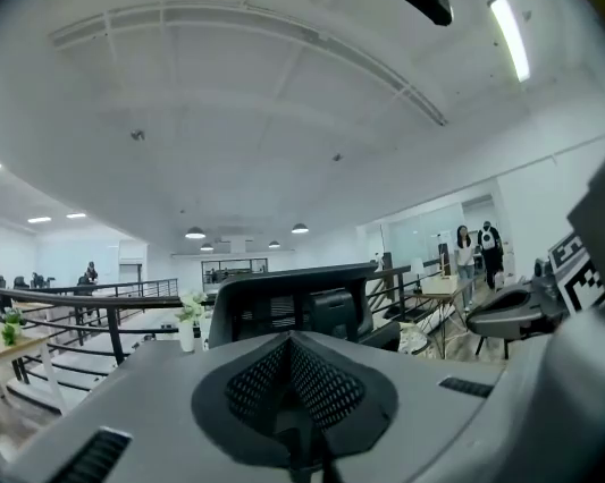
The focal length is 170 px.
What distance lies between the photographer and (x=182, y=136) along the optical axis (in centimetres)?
213.7

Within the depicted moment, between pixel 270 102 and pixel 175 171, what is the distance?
2256mm

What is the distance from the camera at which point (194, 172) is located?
297.1 cm

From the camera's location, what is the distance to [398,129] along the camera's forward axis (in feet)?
8.913

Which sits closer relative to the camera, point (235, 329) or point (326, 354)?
point (326, 354)

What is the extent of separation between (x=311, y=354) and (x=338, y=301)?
14.8 centimetres

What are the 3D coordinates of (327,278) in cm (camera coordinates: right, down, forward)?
(3.6, 5.3, 24.2)

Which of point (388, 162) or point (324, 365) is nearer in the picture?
point (324, 365)

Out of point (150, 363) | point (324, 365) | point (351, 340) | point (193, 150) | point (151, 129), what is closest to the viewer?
point (324, 365)

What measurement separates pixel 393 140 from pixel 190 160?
3978mm

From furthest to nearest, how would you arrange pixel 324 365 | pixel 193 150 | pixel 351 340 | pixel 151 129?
pixel 193 150
pixel 151 129
pixel 351 340
pixel 324 365

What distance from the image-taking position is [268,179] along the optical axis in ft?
12.461

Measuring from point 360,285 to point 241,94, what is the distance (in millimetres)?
2756

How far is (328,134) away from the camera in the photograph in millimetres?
2826

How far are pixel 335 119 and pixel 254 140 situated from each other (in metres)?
1.417

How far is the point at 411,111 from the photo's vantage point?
2.257 meters

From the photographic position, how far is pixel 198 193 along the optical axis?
140.37 inches

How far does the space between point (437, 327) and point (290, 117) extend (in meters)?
3.860

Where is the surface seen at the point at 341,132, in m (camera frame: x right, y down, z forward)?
(0.717, -1.982, 2.784)

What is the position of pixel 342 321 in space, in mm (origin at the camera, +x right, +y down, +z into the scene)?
(54, 106, 212)

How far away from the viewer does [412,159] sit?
3081 millimetres

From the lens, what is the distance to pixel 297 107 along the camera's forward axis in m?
2.218

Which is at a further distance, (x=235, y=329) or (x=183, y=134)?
(x=183, y=134)
